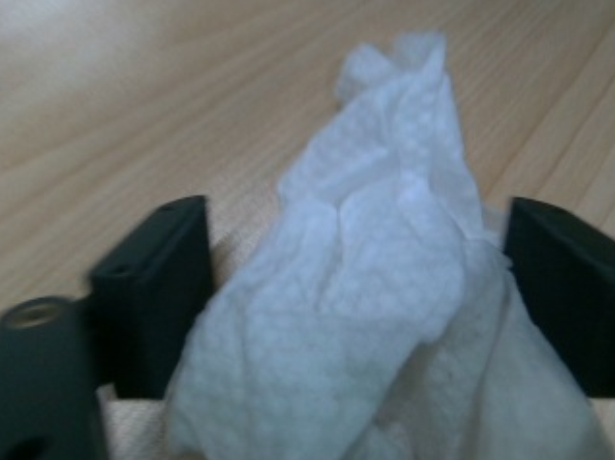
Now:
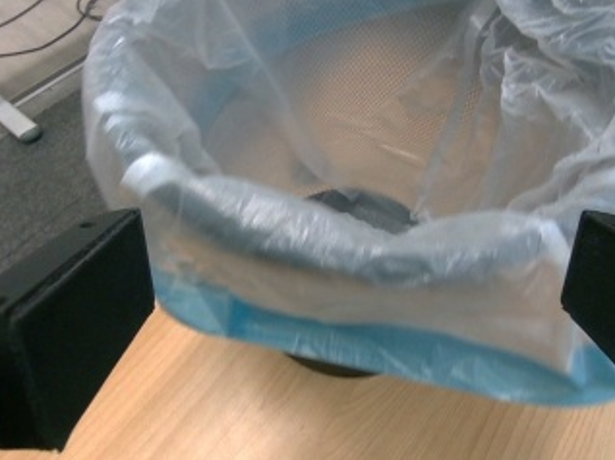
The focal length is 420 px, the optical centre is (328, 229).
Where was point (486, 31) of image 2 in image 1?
out of view
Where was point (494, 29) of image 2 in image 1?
out of view
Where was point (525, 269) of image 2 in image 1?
moved
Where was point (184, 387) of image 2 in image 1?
out of view
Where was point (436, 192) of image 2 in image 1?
out of view
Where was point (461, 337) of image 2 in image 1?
out of view
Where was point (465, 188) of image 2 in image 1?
out of view
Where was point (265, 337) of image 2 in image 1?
out of view
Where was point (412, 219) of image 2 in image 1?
out of view
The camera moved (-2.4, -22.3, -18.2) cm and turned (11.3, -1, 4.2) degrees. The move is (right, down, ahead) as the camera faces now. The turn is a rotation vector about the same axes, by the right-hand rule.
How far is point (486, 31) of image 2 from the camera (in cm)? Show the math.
Same point in image 1: out of view, so can't triangulate
Estimated depth ≈ 24.2 cm
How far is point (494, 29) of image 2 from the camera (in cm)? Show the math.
Same point in image 1: out of view, so can't triangulate
Estimated depth ≈ 23.9 cm
